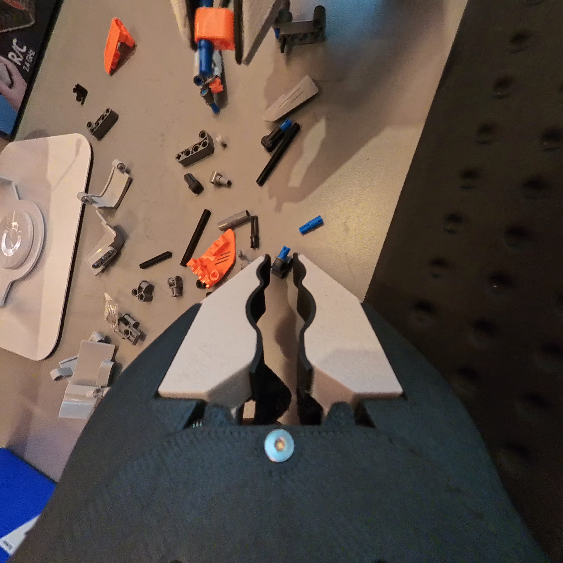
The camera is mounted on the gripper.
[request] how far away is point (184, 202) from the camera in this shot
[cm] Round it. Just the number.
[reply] 19
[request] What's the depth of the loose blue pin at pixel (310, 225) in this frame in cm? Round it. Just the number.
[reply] 15
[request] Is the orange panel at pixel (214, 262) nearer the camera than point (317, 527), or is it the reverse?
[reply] point (317, 527)
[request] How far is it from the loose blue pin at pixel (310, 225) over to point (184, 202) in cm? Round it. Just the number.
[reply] 11
